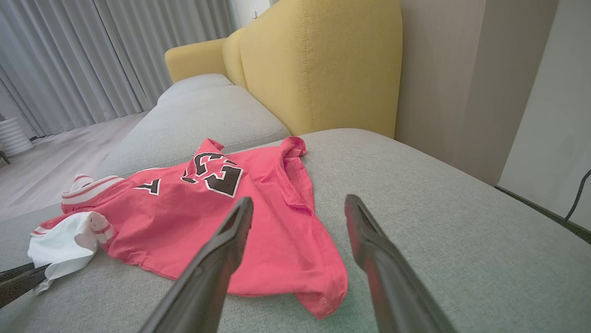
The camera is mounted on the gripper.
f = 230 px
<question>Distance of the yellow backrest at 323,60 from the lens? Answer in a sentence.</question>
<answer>Measured from the camera, the yellow backrest at 323,60 is 54.4 centimeters away.</answer>
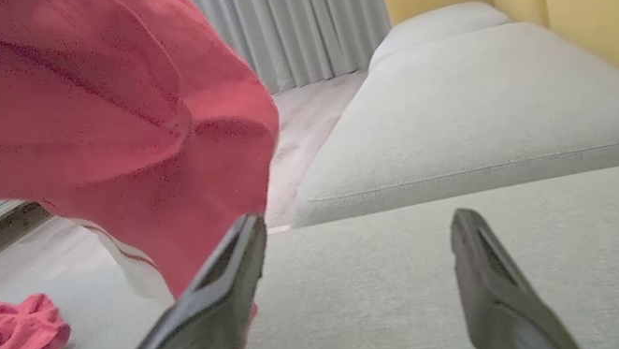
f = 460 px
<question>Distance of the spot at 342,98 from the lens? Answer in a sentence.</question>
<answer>Measured from the camera, the spot at 342,98 is 286.6 centimeters away.</answer>
